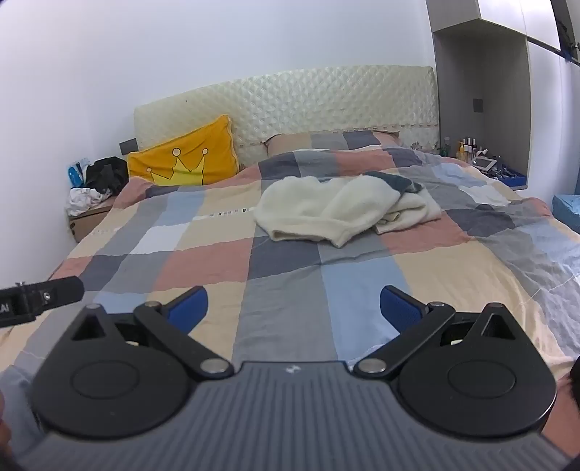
How far from the camera would you say pixel column 301, row 43 is?
136.3 centimeters
Pixel column 317, row 197 vs pixel column 214, row 46: is the first one nearer the camera?
Yes
How far away from the viewer does pixel column 348, row 30 sit?
135.5 centimeters
How far off is pixel column 317, row 306 from whoever took this picture?
42.9 centimeters
Between pixel column 365, row 295 and pixel column 348, row 71, which is at greater depth?
Pixel column 348, row 71
What is the direct line distance between pixel column 365, row 295 and pixel column 348, row 71?
116.2 centimeters
Tell me the distance between pixel column 301, row 43 and pixel column 317, row 306.
156.2 centimeters
